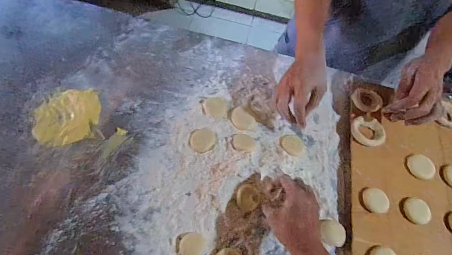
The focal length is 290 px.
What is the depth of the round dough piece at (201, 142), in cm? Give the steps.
Opposite edges: (188, 140), (216, 140)
Real size ≈ 5.6 cm
Apparent size = 216 - 188 = 28 px
Depth = focal length × real size / apparent size = 290 × 5.6 / 28 = 58.0 cm
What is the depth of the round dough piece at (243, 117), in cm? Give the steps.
Opposite edges: (231, 110), (252, 128)
Real size ≈ 5.7 cm
Apparent size = √((252 - 231)² + (128 - 110)²) = 28 px
Depth = focal length × real size / apparent size = 290 × 5.7 / 28 = 59.0 cm
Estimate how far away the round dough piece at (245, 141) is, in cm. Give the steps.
Opposite edges: (231, 143), (256, 143)
Real size ≈ 4.9 cm
Apparent size = 256 - 231 = 25 px
Depth = focal length × real size / apparent size = 290 × 4.9 / 25 = 56.8 cm
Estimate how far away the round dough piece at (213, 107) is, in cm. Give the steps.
Opposite edges: (202, 107), (227, 107)
Real size ≈ 5.3 cm
Apparent size = 227 - 202 = 25 px
Depth = focal length × real size / apparent size = 290 × 5.3 / 25 = 61.5 cm
